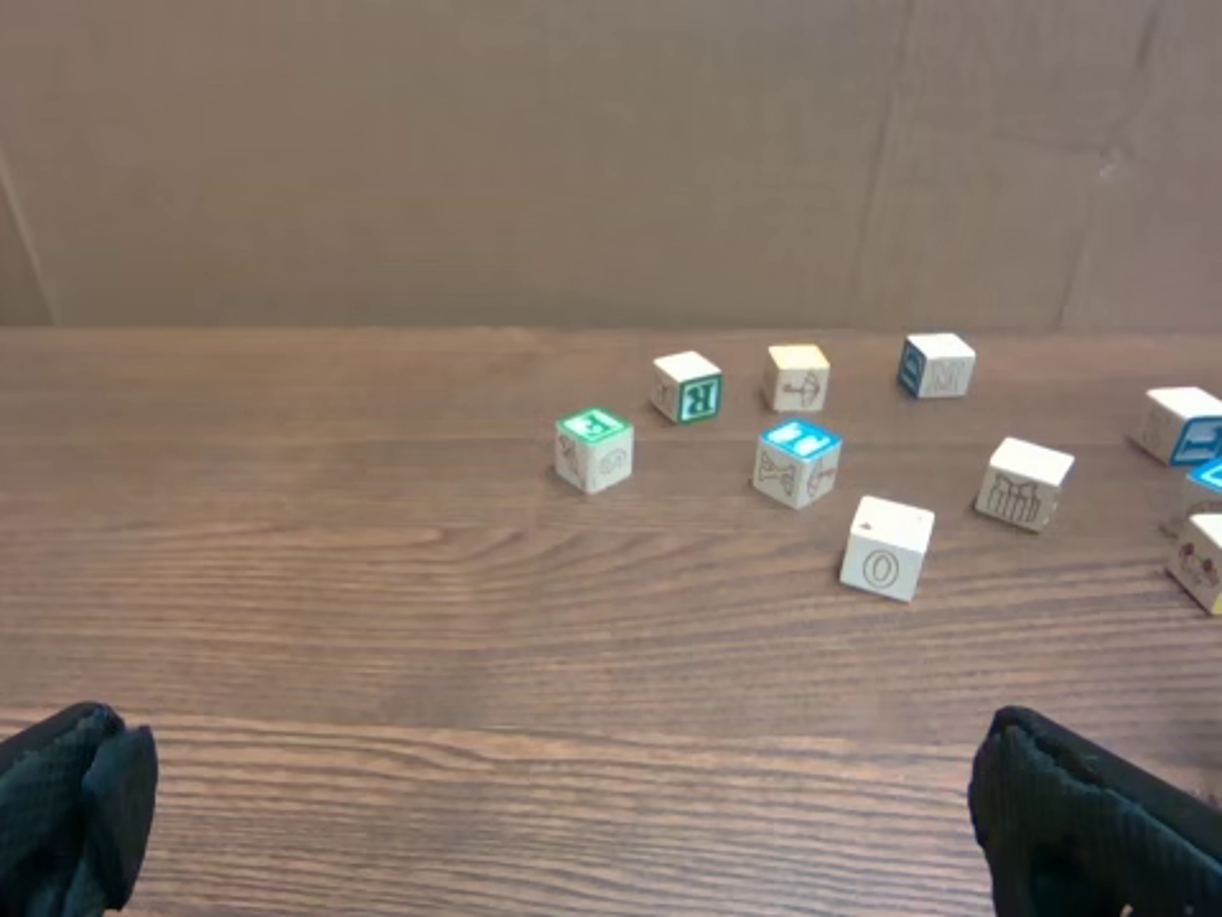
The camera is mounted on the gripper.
Q: Does the width of the blue-faced cube seen at (798, 447) fall short of 7 cm?
[1] No
[2] Yes
A: 2
Q: Relative to the photo, should the blue H-marked wooden cube seen at (940, 357) be pushed down or up so it arrives at the pale line-marked cube seen at (889, 538)?
[1] up
[2] down
A: 2
Q: Along the camera's axes, how far is it from the pale line-marked cube seen at (889, 538) to the blue-faced cube seen at (798, 447) in each of left/right, up/down and forward/back?
[1] 2.0 cm left, 3.9 cm down, 5.9 cm forward
[2] 2.0 cm left, 3.9 cm up, 5.9 cm forward
A: 2
